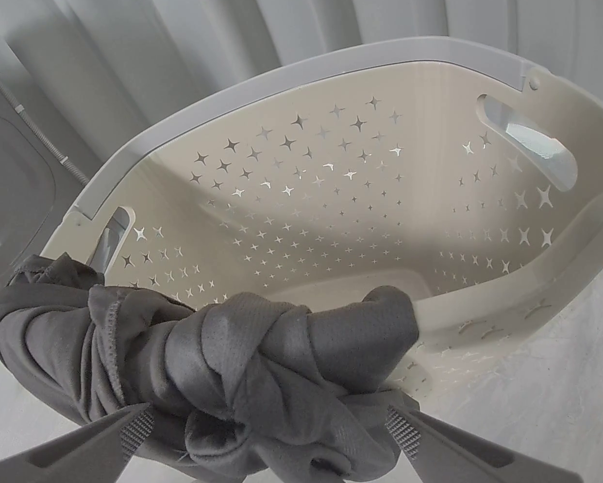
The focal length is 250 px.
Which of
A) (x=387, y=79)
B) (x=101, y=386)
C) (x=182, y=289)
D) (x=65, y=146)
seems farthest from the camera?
(x=65, y=146)

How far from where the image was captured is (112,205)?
0.220 metres

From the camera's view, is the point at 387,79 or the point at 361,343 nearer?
the point at 361,343

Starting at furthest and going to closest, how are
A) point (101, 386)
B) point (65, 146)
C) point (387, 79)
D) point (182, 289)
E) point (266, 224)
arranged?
point (65, 146), point (266, 224), point (182, 289), point (387, 79), point (101, 386)

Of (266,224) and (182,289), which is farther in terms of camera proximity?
(266,224)

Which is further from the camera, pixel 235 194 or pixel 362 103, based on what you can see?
pixel 235 194

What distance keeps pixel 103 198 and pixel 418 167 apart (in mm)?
352

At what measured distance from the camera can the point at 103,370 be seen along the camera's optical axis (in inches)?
2.79

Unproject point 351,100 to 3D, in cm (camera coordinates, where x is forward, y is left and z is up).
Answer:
(25.0, -5.4, 14.6)

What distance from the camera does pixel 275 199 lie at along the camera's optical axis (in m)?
0.334

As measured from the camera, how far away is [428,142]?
266mm

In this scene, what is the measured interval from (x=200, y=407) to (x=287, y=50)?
0.634m

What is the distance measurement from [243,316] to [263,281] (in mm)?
383

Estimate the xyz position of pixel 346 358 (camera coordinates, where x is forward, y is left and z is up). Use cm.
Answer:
(7.7, -1.6, -3.8)

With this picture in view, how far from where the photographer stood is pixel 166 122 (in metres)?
0.247

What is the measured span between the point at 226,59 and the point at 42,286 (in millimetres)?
537

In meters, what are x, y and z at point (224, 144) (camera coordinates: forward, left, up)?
(0.273, 0.084, 0.113)

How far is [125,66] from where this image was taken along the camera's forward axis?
41.4 centimetres

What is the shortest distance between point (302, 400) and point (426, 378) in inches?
6.58

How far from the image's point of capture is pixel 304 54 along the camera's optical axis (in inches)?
18.88

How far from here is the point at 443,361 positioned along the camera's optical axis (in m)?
0.153

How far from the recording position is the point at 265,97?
0.809 feet

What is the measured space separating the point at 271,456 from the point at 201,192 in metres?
0.304
